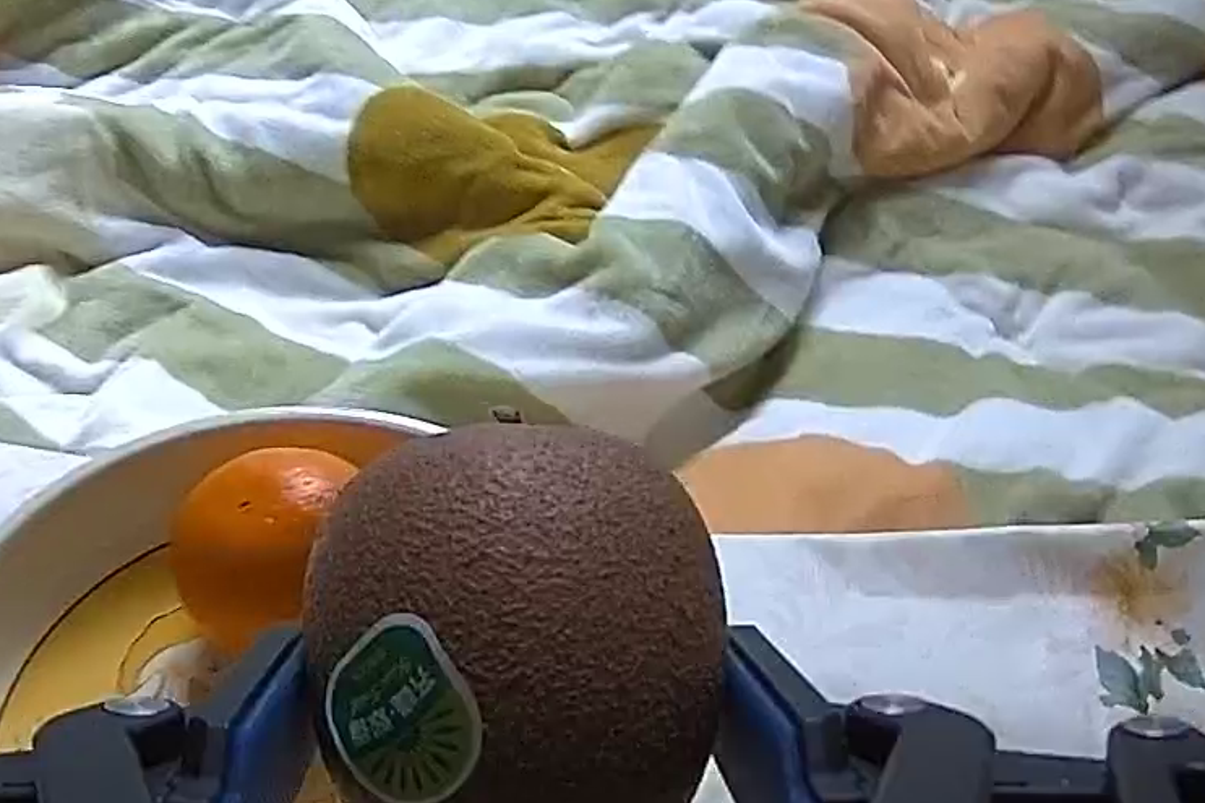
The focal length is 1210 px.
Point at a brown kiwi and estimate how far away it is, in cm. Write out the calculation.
Location: (510, 592)
Edge pixels: (312, 672), (720, 672)
Size in pixels = 720 - 312 = 408 px
True size ≈ 4.2 cm
Depth = focal length · true size / size in pixels = 1210 · 4.2 / 408 = 12.5 cm
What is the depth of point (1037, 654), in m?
0.314
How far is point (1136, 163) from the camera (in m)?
0.743
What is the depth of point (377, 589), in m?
0.120
